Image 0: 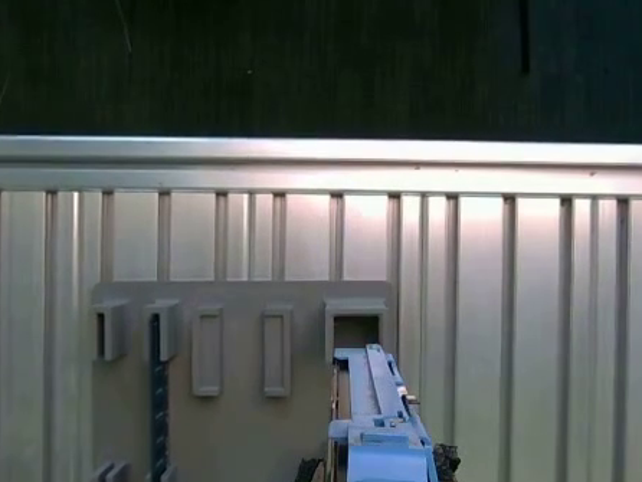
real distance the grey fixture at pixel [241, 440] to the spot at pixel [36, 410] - 14.6 cm
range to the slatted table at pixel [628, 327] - 38.8 cm
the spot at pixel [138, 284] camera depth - 39.0 cm
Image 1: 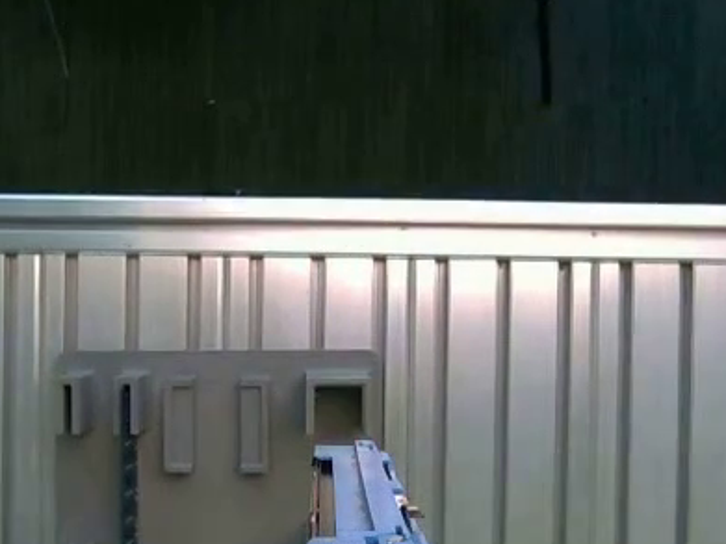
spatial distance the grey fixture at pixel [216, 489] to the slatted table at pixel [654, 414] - 28.6 cm
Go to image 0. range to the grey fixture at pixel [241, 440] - 38.4 cm
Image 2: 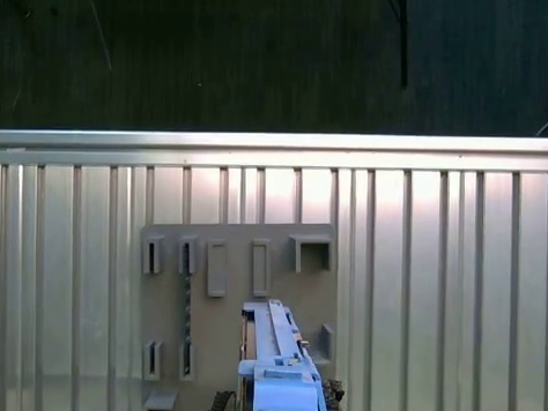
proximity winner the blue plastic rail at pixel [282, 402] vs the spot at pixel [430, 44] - the blue plastic rail at pixel [282, 402]
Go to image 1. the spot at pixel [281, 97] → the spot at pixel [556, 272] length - 93.1 cm
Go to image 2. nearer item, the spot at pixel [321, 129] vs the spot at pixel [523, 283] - the spot at pixel [523, 283]
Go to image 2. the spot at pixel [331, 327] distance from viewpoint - 48.8 cm
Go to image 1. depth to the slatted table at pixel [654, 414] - 48.2 cm
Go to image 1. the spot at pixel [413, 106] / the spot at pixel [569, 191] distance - 31.7 cm
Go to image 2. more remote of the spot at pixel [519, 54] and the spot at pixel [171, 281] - the spot at pixel [519, 54]
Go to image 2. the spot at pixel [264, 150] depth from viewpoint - 49.7 cm
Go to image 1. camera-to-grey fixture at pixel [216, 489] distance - 45.1 cm
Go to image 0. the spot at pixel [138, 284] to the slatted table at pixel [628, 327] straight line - 33.9 cm
